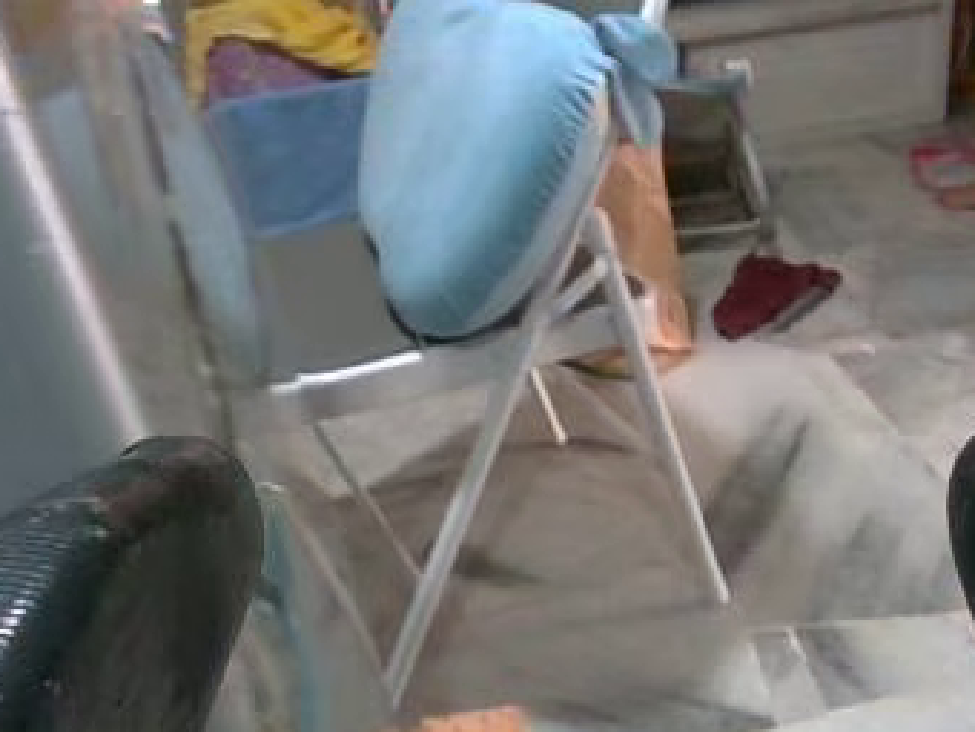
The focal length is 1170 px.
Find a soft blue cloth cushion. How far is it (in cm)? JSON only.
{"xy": [488, 84], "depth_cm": 98.5}
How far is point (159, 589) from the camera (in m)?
0.08
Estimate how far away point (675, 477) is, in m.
1.20
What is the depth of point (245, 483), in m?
0.10
